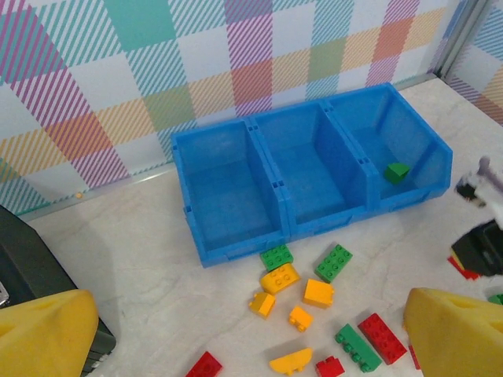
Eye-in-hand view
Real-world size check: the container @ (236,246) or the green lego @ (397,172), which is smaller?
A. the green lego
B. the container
A. the green lego
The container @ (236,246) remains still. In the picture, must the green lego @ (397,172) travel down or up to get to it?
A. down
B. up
A. down
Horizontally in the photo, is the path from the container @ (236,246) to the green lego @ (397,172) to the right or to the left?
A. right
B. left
A. right
